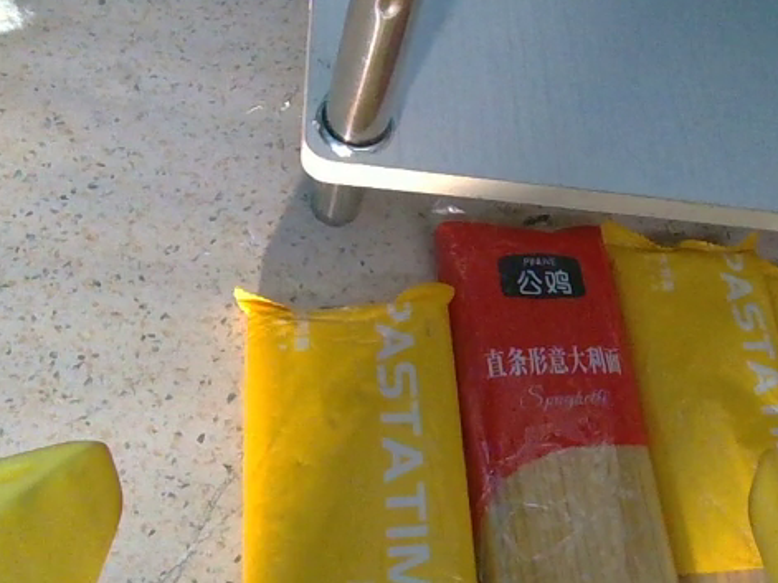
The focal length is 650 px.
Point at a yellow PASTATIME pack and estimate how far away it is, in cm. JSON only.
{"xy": [707, 352], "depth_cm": 29.2}
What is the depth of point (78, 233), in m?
0.270
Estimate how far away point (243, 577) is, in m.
0.221
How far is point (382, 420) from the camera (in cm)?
24.1
